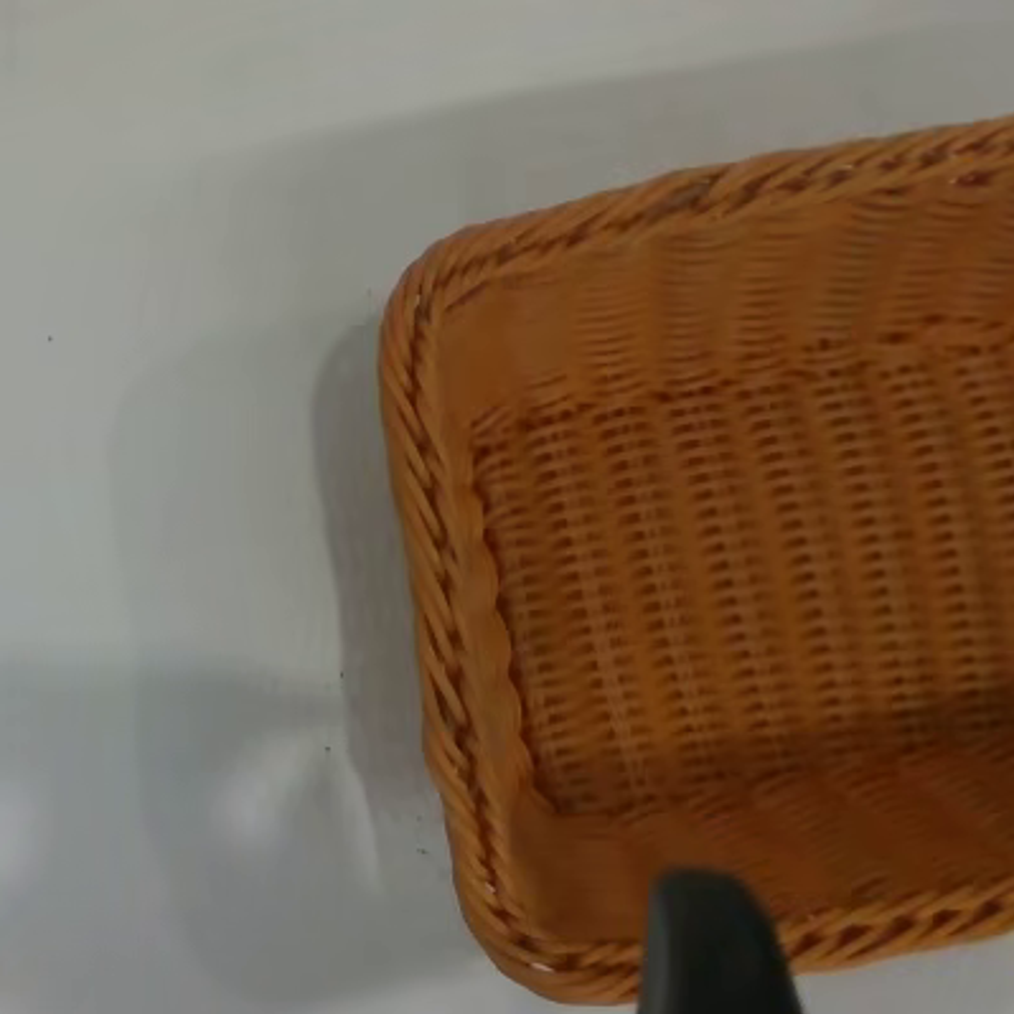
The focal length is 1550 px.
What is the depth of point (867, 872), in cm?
42.0
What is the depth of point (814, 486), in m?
0.483
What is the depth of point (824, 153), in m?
0.415
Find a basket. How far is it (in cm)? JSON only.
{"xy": [784, 476], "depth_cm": 48.3}
